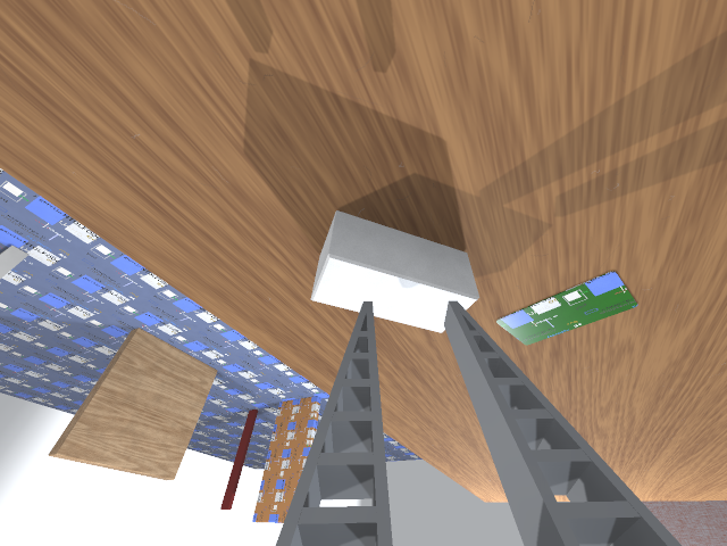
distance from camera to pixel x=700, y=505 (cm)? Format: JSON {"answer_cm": 126.6}
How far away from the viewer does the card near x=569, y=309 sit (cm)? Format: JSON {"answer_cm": 23.0}
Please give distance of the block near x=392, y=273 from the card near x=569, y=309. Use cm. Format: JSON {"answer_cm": 16.5}
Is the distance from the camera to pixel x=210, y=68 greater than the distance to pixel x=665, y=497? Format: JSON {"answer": false}
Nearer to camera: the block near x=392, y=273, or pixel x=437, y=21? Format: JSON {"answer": "pixel x=437, y=21"}
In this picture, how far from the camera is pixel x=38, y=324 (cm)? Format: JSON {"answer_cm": 193.6}
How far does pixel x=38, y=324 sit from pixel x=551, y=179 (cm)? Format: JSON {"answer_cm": 286.6}
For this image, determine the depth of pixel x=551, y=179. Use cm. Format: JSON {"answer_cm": 15.3}
